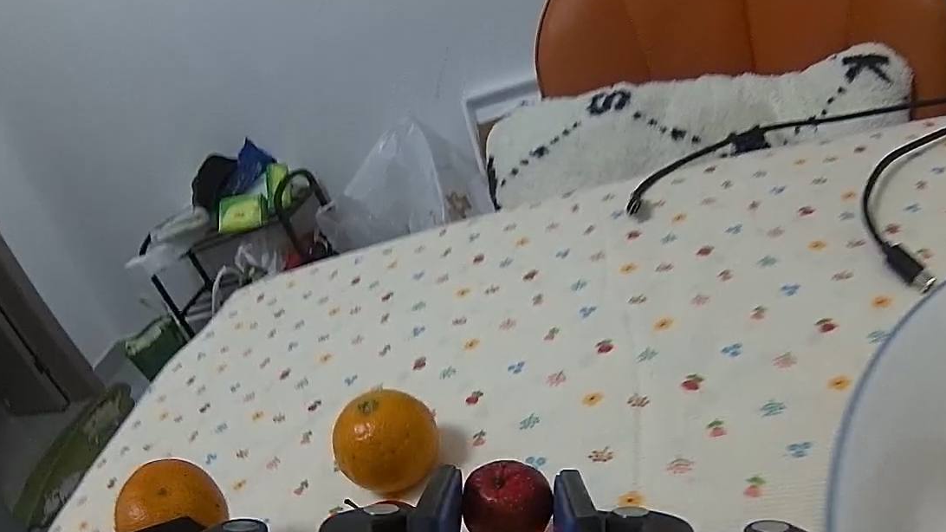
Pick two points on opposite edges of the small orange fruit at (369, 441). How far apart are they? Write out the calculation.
True span ≈ 3.8 cm
Edge pixels: (332, 441), (438, 441)
Span in the image = 438 − 332 = 106 px
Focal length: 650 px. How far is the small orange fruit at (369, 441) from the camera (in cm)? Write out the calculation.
Distance = focal length × true span ÷ span in the image = 650 × 3.8 ÷ 106 = 23.3 cm
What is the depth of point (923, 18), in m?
0.455
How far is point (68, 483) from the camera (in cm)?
180.7
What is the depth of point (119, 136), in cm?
177.8
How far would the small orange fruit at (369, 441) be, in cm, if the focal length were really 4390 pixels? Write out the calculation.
Distance = focal length × true span ÷ span in the image = 4390 × 3.8 ÷ 106 = 157.4 cm
